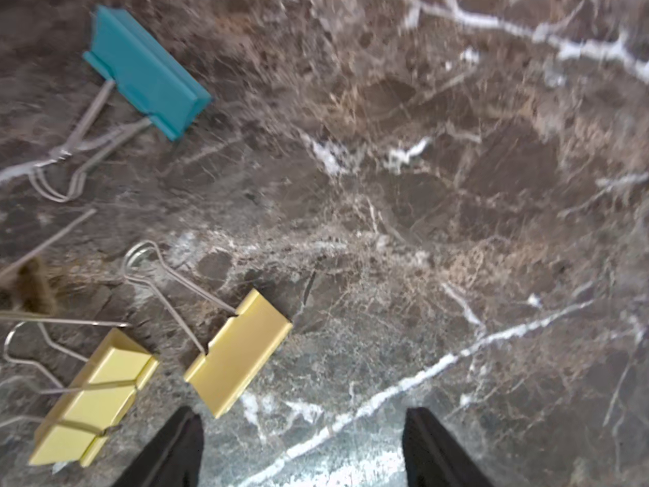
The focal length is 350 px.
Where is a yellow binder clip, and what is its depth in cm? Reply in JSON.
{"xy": [226, 366], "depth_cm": 16.2}
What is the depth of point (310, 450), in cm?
18.2
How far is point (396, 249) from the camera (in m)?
0.20
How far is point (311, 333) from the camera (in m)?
0.18
